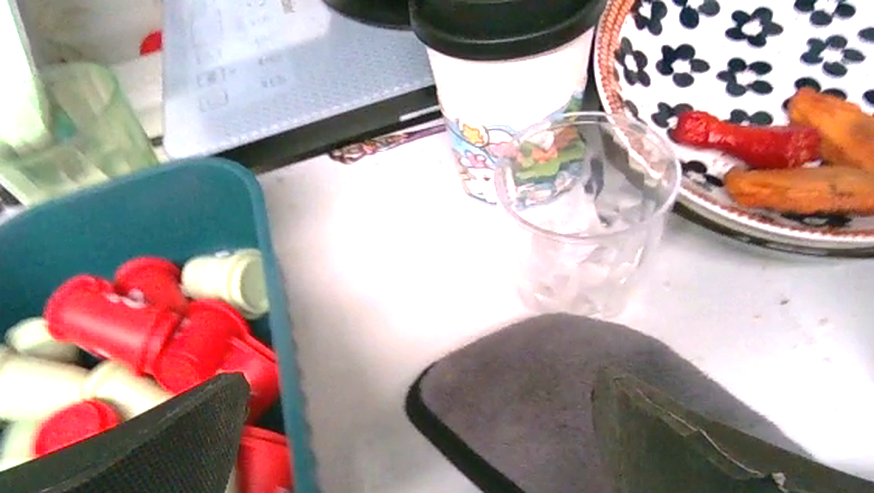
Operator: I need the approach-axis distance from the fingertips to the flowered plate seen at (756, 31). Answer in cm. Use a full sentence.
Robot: To be level with the flowered plate seen at (756, 31), the gripper must still advance 24.3 centimeters.
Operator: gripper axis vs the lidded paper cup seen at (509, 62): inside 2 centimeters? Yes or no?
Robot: no
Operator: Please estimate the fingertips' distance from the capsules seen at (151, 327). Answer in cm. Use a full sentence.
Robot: The gap between the jaw tips and the capsules seen at (151, 327) is about 16.5 centimeters.
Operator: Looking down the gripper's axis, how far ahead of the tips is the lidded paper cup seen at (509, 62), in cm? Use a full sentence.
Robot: For the fingertips to be even with the lidded paper cup seen at (509, 62), the arm must advance 16.8 centimeters.
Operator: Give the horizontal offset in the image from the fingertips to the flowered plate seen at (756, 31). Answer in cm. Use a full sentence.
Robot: To line the gripper up with the flowered plate seen at (756, 31), it needs to move 18.7 centimeters to the right.
